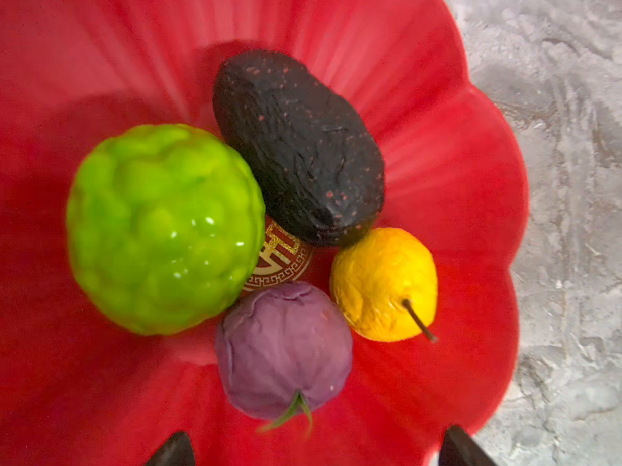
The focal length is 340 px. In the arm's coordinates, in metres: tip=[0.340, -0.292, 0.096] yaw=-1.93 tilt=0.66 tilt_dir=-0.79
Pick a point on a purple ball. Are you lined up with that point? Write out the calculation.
Purple ball: pixel (284, 348)
Going straight down, the gripper lands at: (287, 415)
Offset right in the picture ~ -0.002 m
Offset up in the picture ~ 0.023 m
Picture right, in the arm's axes = (cos(yaw), sin(yaw)) = (cos(-1.93), sin(-1.93)) = (-0.352, -0.936)
Picture up, in the arm's axes = (-sin(yaw), cos(yaw)) = (0.936, -0.352)
Move = offset right * picture right + offset up * picture up = -0.002 * (-0.352, -0.936) + 0.023 * (0.936, -0.352) = (0.022, -0.006) m
New position = tip + move = (0.340, -0.292) + (0.022, -0.006) = (0.362, -0.298) m
Distance to move = sqrt(0.022**2 + (-0.006)**2) = 0.023 m
Lined up (within 0.02 m)? 0.023 >= 0.02, so no
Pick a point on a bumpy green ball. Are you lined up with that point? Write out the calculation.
Bumpy green ball: pixel (162, 227)
Going straight down, the gripper lands at: (287, 415)
Offset right in the picture ~ -0.042 m
Offset up in the picture ~ 0.057 m
Picture right, in the arm's axes = (cos(yaw), sin(yaw)) = (cos(-1.93), sin(-1.93)) = (-0.352, -0.936)
Picture up, in the arm's axes = (-sin(yaw), cos(yaw)) = (0.936, -0.352)
Move = offset right * picture right + offset up * picture up = -0.042 * (-0.352, -0.936) + 0.057 * (0.936, -0.352) = (0.068, 0.019) m
New position = tip + move = (0.340, -0.292) + (0.068, 0.019) = (0.408, -0.273) m
Distance to move = sqrt(0.068**2 + 0.019**2) = 0.071 m
Lined up (within 0.02 m)? 0.071 >= 0.02, so no
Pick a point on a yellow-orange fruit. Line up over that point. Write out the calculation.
Yellow-orange fruit: pixel (384, 282)
Going straight down, the gripper lands at: (287, 415)
Offset right in the picture ~ 0.039 m
Offset up in the picture ~ 0.044 m
Picture right, in the arm's axes = (cos(yaw), sin(yaw)) = (cos(-1.93), sin(-1.93)) = (-0.352, -0.936)
Picture up, in the arm's axes = (-sin(yaw), cos(yaw)) = (0.936, -0.352)
Move = offset right * picture right + offset up * picture up = 0.039 * (-0.352, -0.936) + 0.044 * (0.936, -0.352) = (0.027, -0.052) m
New position = tip + move = (0.340, -0.292) + (0.027, -0.052) = (0.367, -0.344) m
Distance to move = sqrt(0.027**2 + (-0.052)**2) = 0.059 m
Lined up before moving (within 0.02 m)? 0.059 >= 0.02, so no
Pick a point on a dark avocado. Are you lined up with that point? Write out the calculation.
Dark avocado: pixel (296, 146)
Going straight down, the gripper lands at: (287, 415)
Offset right in the picture ~ 0.001 m
Offset up in the picture ~ 0.091 m
Picture right, in the arm's axes = (cos(yaw), sin(yaw)) = (cos(-1.93), sin(-1.93)) = (-0.352, -0.936)
Picture up, in the arm's axes = (-sin(yaw), cos(yaw)) = (0.936, -0.352)
Move = offset right * picture right + offset up * picture up = 0.001 * (-0.352, -0.936) + 0.091 * (0.936, -0.352) = (0.085, -0.033) m
New position = tip + move = (0.340, -0.292) + (0.085, -0.033) = (0.425, -0.325) m
Distance to move = sqrt(0.085**2 + (-0.033)**2) = 0.091 m
Lined up (within 0.02 m)? 0.091 >= 0.02, so no
